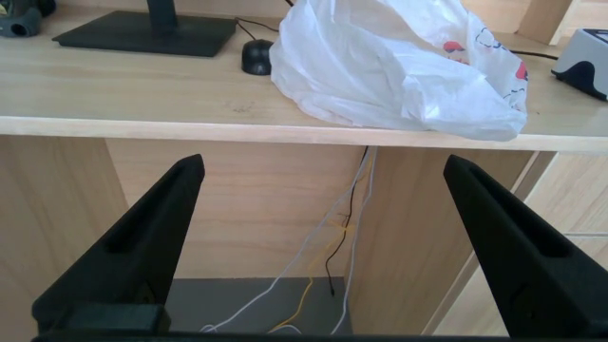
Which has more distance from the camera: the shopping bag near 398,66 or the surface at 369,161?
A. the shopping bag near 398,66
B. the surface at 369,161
B
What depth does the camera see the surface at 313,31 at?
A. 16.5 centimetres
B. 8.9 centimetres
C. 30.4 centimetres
C
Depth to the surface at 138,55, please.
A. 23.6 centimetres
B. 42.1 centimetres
B
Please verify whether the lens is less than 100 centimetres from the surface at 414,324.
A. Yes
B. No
A
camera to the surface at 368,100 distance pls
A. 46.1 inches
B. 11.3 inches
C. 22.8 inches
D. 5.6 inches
B
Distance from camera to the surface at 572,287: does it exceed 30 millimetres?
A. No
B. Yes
B
